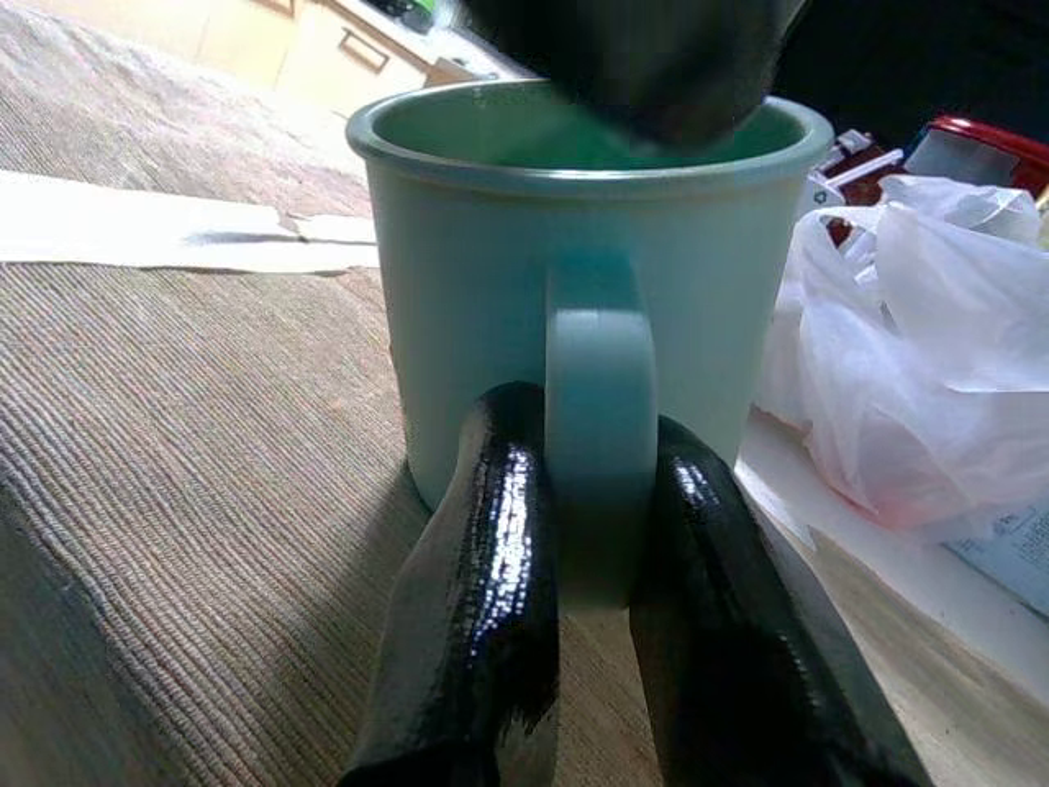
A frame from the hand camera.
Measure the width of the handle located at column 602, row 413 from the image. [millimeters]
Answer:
12mm.
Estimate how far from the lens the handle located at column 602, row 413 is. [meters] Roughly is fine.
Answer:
0.07m.
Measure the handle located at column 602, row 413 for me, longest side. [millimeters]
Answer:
46mm.
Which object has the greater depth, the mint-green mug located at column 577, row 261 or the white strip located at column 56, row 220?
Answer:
The white strip.
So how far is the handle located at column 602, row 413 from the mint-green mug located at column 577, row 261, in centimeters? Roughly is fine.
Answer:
3cm.
